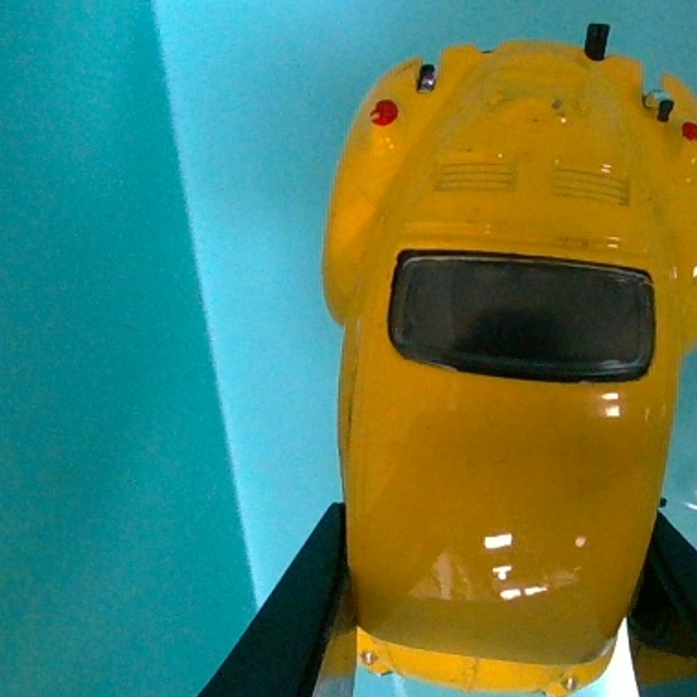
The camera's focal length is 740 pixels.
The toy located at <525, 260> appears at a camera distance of 7.4 cm.
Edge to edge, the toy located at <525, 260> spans 3.5 cm.
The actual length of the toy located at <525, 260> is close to 7.7 cm.
